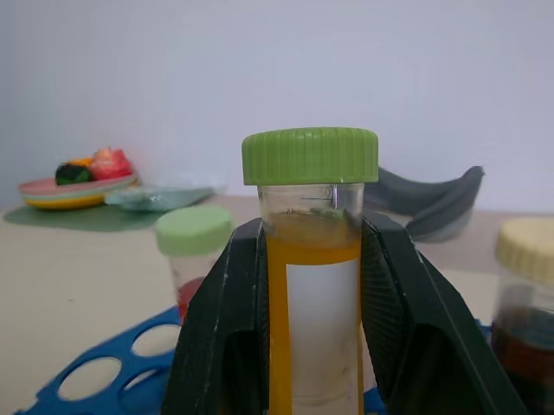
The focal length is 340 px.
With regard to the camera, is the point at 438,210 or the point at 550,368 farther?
the point at 438,210

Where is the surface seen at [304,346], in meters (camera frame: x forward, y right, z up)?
(0.082, 0.008, -0.034)

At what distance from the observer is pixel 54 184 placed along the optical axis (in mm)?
646

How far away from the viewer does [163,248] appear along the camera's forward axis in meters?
0.148

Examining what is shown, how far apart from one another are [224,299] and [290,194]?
0.027m

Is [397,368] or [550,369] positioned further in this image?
[550,369]

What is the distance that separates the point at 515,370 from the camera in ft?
0.433

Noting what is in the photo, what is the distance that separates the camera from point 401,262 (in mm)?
69

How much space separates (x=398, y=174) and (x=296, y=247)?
45.3cm

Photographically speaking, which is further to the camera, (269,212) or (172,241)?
(172,241)

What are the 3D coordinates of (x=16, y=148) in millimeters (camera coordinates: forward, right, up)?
(810, -615, 140)

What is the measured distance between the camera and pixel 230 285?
6.7 centimetres

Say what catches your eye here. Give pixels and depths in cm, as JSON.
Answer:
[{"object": "yellow-orange tube", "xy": [313, 286], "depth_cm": 7.8}, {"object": "dark brown tube", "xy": [528, 338], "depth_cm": 12.6}]

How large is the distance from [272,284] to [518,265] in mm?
96

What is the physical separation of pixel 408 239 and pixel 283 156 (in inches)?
1.32

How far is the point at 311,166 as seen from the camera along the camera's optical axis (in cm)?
7.1

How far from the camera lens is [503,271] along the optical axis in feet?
0.430

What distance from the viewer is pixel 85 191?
57.9 centimetres
